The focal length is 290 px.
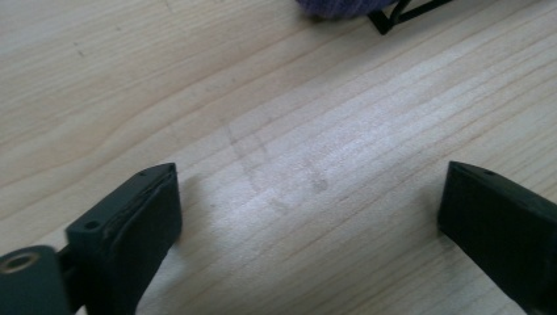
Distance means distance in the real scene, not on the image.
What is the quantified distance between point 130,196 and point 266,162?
0.168 feet

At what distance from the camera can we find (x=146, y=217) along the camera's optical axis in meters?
0.069

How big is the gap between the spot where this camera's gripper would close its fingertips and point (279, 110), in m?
0.028

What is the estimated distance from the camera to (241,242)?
10.1 cm

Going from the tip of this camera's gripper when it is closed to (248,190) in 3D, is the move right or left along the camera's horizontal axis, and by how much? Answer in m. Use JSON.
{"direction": "left", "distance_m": 0.021}

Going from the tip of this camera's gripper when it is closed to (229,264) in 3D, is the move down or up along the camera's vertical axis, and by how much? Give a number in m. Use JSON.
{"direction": "down", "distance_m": 0.030}

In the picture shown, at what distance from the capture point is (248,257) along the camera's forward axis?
10.0cm

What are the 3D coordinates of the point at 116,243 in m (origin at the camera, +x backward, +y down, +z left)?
(-0.059, 0.018, 0.034)

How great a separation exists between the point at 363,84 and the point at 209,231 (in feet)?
0.272

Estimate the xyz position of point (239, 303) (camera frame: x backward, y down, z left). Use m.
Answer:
(-0.096, 0.050, 0.013)

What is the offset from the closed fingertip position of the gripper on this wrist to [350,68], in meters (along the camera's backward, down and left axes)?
(-0.004, -0.044, -0.020)

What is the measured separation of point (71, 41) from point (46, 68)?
0.053 feet

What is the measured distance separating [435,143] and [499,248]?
49 mm

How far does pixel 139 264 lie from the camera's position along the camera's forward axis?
6.8 centimetres

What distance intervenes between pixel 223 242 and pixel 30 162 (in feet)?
0.275

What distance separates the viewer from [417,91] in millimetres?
114

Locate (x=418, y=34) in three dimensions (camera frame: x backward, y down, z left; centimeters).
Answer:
(-12.1, -5.3, -6.0)

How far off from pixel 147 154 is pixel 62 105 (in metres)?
0.044

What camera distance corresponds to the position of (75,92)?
11.9 cm

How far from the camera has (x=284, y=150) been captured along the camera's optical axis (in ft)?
0.359

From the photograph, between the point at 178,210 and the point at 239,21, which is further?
the point at 239,21

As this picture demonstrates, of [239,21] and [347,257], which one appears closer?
[347,257]

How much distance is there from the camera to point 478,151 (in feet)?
0.349

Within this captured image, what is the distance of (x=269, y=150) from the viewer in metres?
0.110

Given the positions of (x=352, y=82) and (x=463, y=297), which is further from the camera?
(x=352, y=82)
